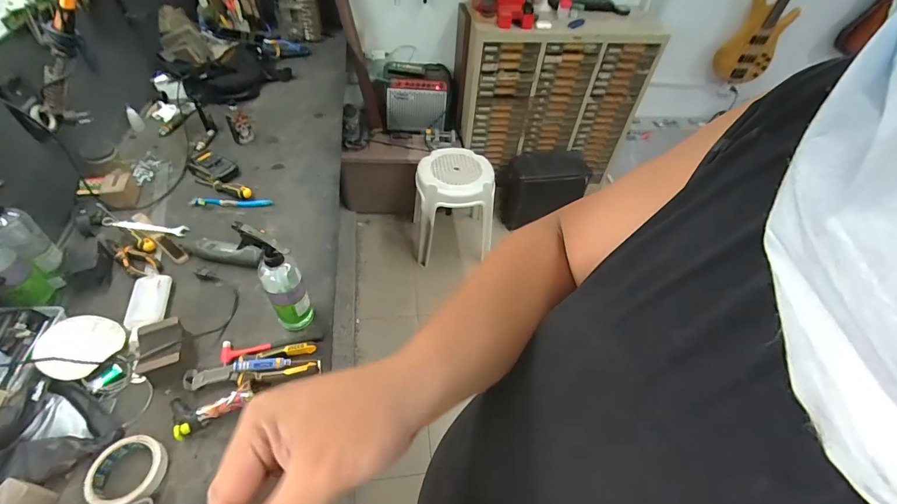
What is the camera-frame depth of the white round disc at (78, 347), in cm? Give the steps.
Edges: (41, 373), (110, 318)
Physical span parallel to the image plane ≈ 15.0 cm
Span in the image = √((110 − 41)² + (373 − 318)²) = 88 px
Focal length ≈ 400 px
Distance = focal length × physical span / span in the image = 400 × 15.0 / 88 = 68.2 cm
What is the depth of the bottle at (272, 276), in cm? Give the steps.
Edges: (245, 224), (299, 331)
Physical span parallel to the image plane ≈ 21.3 cm
Span in the image = √((299 − 245)² + (331 − 224)²) = 120 px
Distance = focal length × physical span / span in the image = 400 × 21.3 / 120 = 71.0 cm
